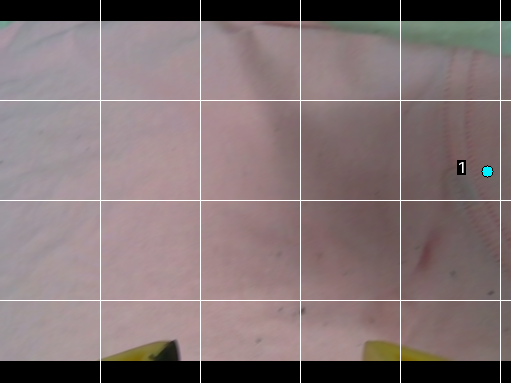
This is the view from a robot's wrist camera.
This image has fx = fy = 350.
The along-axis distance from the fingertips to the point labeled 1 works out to 6.9 cm.
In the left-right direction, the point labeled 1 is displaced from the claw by 9.1 cm right.
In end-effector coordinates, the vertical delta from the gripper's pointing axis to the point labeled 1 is 3.2 cm up.
